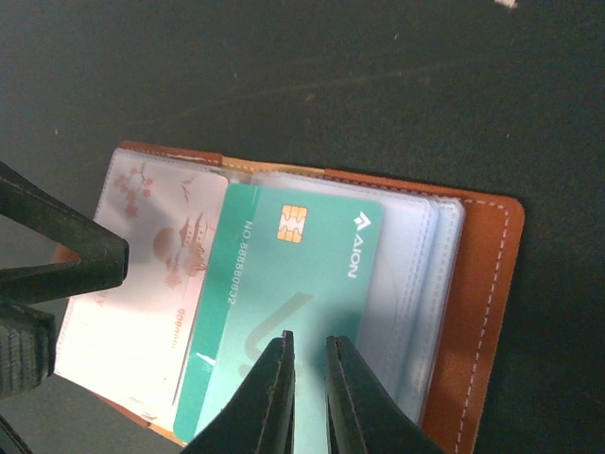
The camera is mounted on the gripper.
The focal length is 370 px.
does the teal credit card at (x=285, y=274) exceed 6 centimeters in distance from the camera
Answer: Yes
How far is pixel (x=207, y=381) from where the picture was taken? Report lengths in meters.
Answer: Roughly 0.118 meters
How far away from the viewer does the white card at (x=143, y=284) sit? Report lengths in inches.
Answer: Roughly 5.4 inches
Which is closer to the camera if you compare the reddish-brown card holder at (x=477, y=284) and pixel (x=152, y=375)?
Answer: The reddish-brown card holder at (x=477, y=284)
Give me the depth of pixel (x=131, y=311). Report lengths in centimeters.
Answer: Roughly 13.7 centimeters
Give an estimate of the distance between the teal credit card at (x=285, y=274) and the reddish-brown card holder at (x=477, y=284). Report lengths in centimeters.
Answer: Roughly 5.4 centimeters
